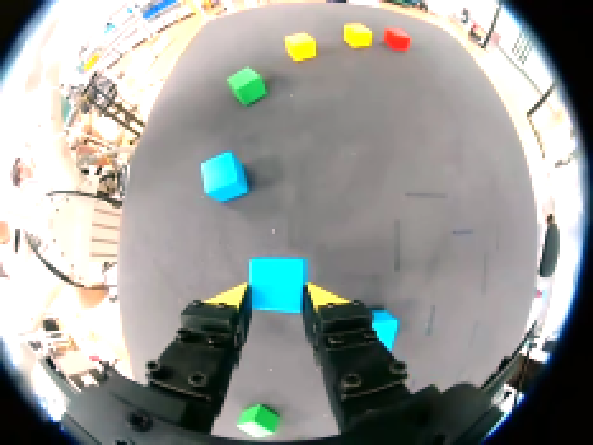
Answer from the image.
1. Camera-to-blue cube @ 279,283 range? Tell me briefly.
Estimated at 10.3 cm.
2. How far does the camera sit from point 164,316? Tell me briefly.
Its depth is about 17.0 cm.
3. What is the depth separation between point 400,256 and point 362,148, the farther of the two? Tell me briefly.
Roughly 2.2 cm.
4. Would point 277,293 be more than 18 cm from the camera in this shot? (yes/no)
no
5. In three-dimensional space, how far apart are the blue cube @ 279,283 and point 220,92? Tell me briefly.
It comes to 24.1 cm.
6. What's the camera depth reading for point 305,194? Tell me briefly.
Estimated at 16.8 cm.
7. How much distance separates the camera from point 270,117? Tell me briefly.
18.9 cm or so.
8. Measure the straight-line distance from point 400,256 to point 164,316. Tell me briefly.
I'd say 25.0 cm.
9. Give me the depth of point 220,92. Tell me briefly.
The depth is 21.0 cm.
